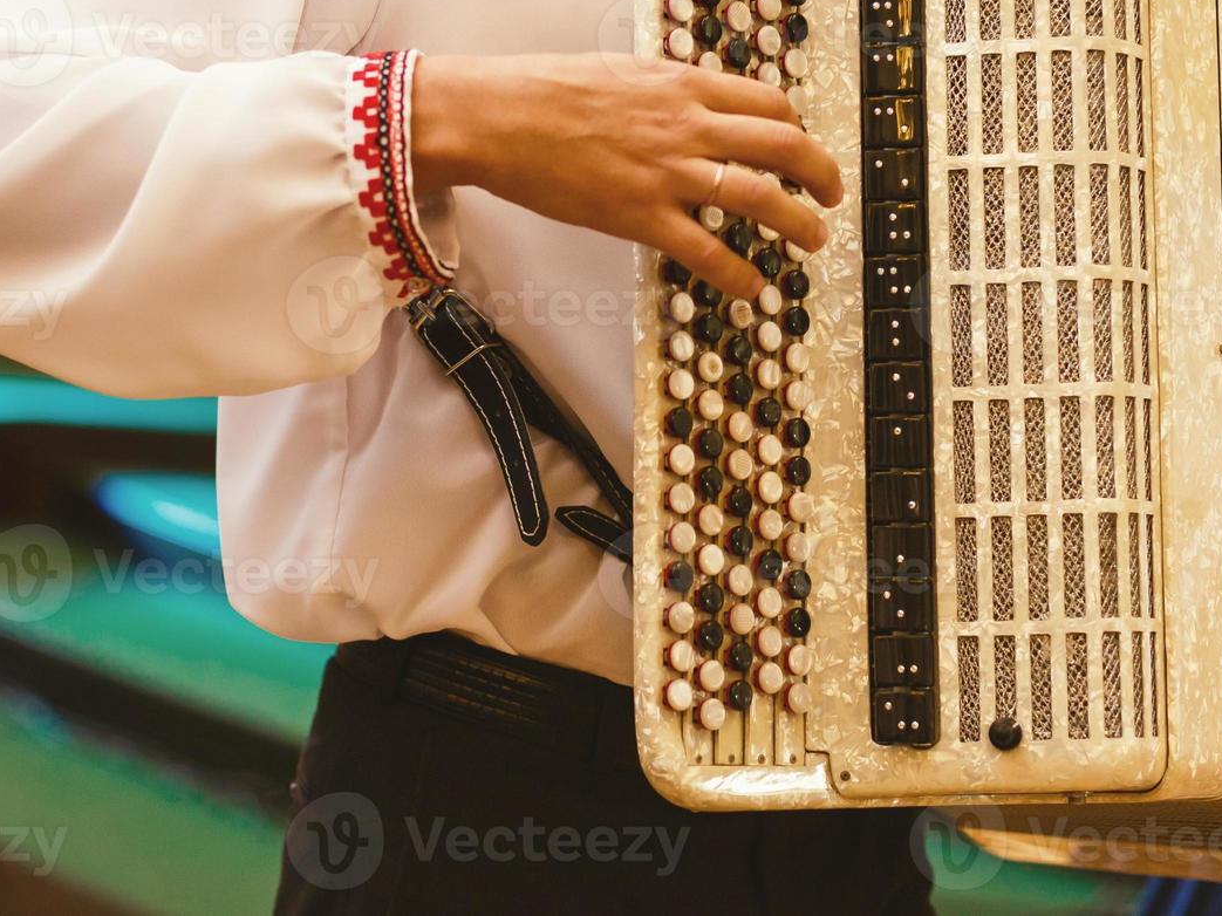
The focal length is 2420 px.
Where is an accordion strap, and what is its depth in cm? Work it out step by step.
Location: (514, 419)
Opposite edges: (428, 295), (625, 560)
Size in the image = sqrt((625 - 428)^2 + (560 - 295)^2) = 330 px
True size ≈ 15.9 cm
Distance from the camera = focal length * true size / size in the image = 2420 * 15.9 / 330 = 116.6 cm
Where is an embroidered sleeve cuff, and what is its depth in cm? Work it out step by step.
Location: (394, 182)
Opposite edges: (369, 56), (420, 293)
Size in the image = sqrt((420 - 369)^2 + (293 - 56)^2) = 242 px
True size ≈ 10.2 cm
Distance from the camera = focal length * true size / size in the image = 2420 * 10.2 / 242 = 102.0 cm
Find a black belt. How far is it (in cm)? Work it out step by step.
Location: (500, 695)
Opposite edges: (339, 649), (635, 736)
Size in the image = sqrt((635 - 339)^2 + (736 - 649)^2) = 309 px
True size ≈ 15.4 cm
Distance from the camera = focal length * true size / size in the image = 2420 * 15.4 / 309 = 120.6 cm
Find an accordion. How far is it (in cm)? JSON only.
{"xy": [1031, 383], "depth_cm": 112.2}
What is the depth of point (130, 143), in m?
1.028
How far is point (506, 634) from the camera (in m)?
1.200
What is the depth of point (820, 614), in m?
1.123
